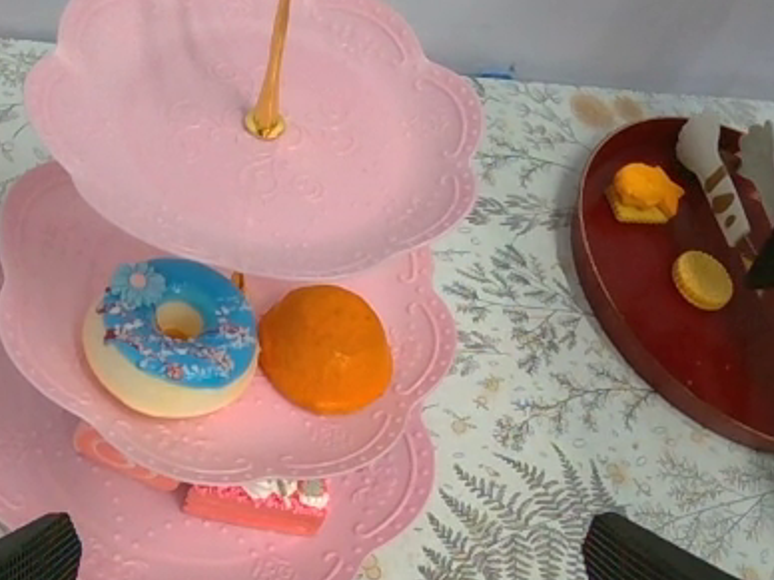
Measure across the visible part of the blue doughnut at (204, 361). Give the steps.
True size ≈ 6.1 cm
Opposite edges: (103, 299), (256, 343)
Size in the image = sqrt((256 - 103)^2 + (343 - 299)^2) = 159 px
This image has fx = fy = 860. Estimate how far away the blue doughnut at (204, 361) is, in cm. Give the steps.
Distance from the camera = focal length * true size / size in the image = 860 * 6.1 / 159 = 33.0 cm
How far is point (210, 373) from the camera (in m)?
0.329
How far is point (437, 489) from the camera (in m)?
0.498
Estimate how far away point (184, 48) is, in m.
0.309
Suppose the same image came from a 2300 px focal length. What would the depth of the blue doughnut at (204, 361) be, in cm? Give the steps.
Distance from the camera = focal length * true size / size in the image = 2300 * 6.1 / 159 = 88.2 cm
